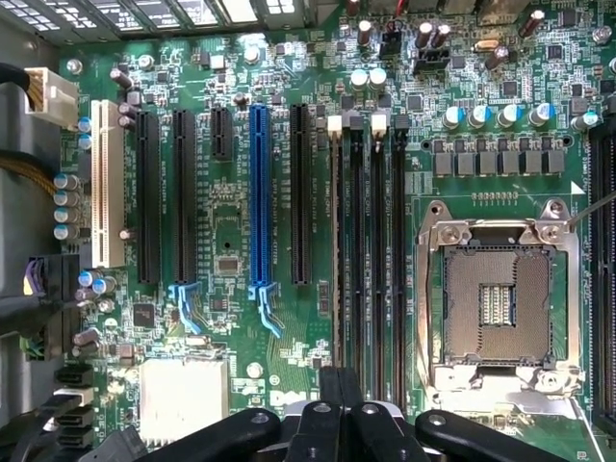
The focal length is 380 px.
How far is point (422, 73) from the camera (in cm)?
19.1
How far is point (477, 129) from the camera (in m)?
0.188
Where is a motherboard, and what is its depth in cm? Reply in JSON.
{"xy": [232, 240], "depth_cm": 20.2}
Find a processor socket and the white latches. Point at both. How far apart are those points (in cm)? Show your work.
Processor socket: at (500, 299), depth ≈ 18.6 cm
White latches: at (334, 123), depth ≈ 17.7 cm
Offset in the image plane ≈ 11.8 cm
Depth offset = 18.6 - 17.7 = 0.9 cm
Distance = sqrt(offset in the image plane^2 + depth offset^2) = sqrt(11.8^2 + 0.9^2) = 11.8 cm
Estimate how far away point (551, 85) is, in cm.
18.4
